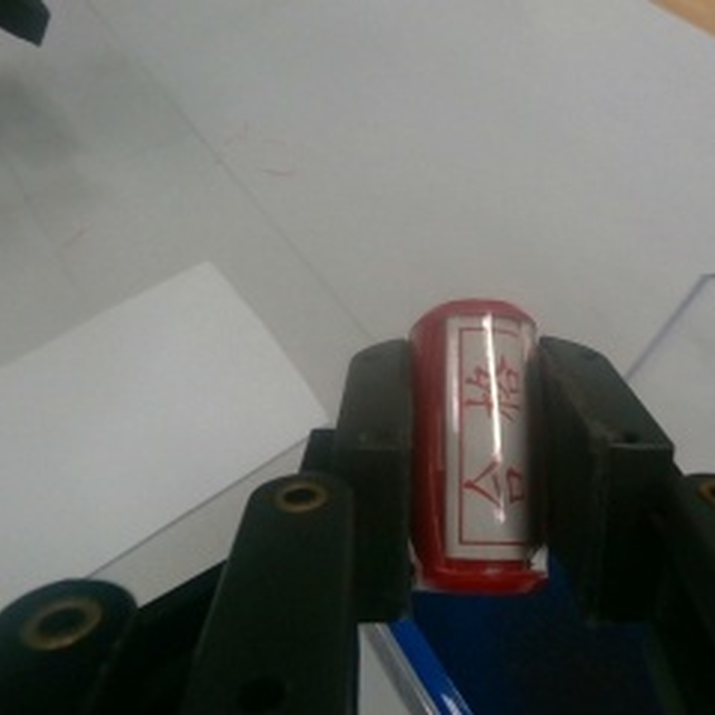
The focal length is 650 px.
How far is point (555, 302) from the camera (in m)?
0.29
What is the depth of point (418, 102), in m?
0.36
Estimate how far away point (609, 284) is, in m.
0.29
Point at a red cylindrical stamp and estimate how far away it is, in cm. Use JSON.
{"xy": [475, 525], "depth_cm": 8.5}
